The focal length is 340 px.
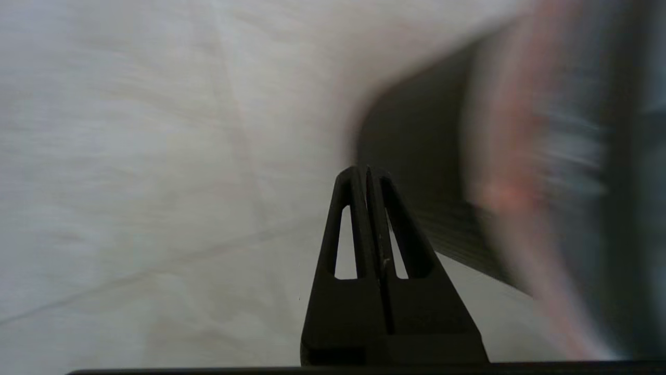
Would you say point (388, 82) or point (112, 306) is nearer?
point (112, 306)

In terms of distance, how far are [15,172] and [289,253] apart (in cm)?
24.9

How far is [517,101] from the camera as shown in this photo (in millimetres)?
158

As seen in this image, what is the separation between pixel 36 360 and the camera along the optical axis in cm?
29.5

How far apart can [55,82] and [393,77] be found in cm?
33.4

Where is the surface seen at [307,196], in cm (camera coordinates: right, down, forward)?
(-2.8, 0.5, 37.6)

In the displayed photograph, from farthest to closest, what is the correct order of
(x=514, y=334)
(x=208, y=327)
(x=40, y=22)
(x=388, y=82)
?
(x=514, y=334)
(x=388, y=82)
(x=208, y=327)
(x=40, y=22)

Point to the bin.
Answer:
[411, 157]

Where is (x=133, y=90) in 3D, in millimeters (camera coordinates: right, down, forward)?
(-181, -92, 307)

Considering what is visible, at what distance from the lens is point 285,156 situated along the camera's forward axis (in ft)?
1.200

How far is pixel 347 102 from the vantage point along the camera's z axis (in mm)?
387

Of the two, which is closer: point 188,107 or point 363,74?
point 188,107

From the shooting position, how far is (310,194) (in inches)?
14.87

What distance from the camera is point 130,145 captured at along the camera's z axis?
310mm

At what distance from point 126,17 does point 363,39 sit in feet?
0.779

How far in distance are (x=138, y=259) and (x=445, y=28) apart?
1.442ft

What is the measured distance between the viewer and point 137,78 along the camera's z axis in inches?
12.12

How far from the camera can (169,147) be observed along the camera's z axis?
12.70 inches
